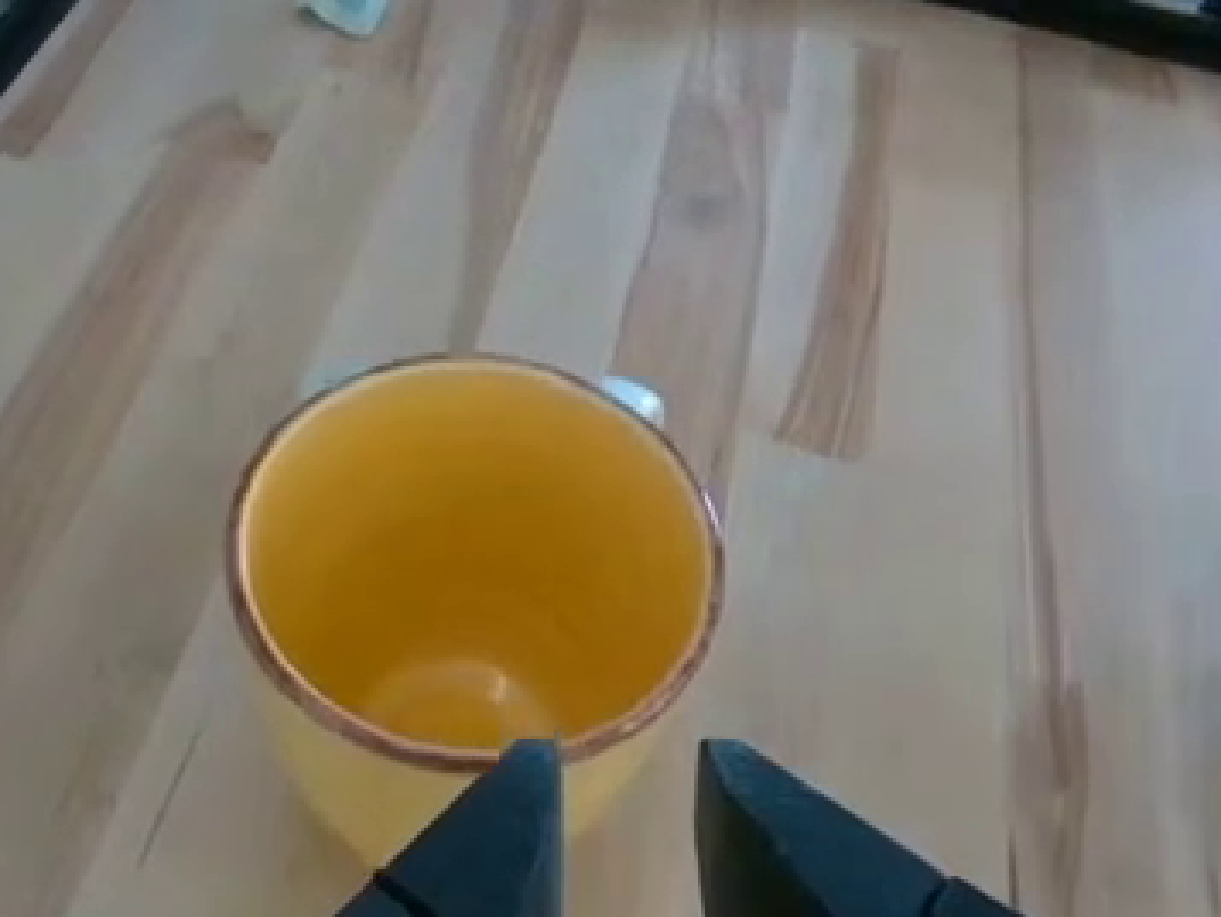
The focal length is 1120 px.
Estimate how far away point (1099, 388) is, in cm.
38.3
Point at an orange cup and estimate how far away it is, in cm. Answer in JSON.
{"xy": [470, 600], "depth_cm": 26.2}
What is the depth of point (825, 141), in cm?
43.5
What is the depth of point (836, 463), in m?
0.35
